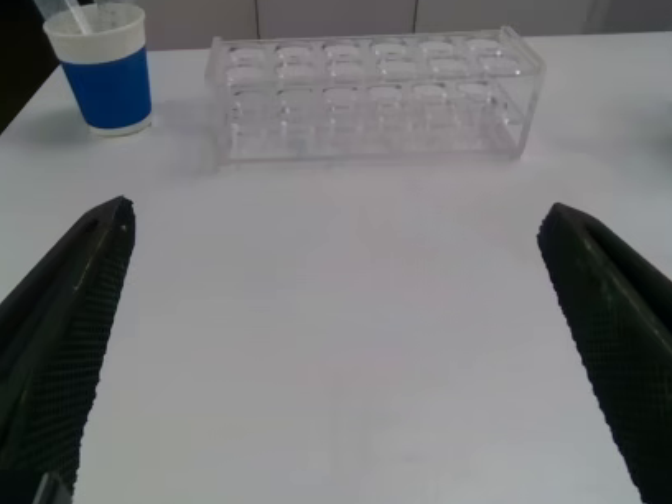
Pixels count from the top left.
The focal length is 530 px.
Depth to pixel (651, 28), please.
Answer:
The z-distance from the camera to pixel (651, 28) is 129 cm.
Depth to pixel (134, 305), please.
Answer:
The z-distance from the camera to pixel (134, 305) is 30 cm.
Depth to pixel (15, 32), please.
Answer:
The z-distance from the camera to pixel (15, 32) is 269 cm.
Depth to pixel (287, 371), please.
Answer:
The z-distance from the camera to pixel (287, 371) is 27 cm.
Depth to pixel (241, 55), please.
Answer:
The z-distance from the camera to pixel (241, 55) is 40 cm.
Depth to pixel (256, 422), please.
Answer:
The z-distance from the camera to pixel (256, 422) is 25 cm.
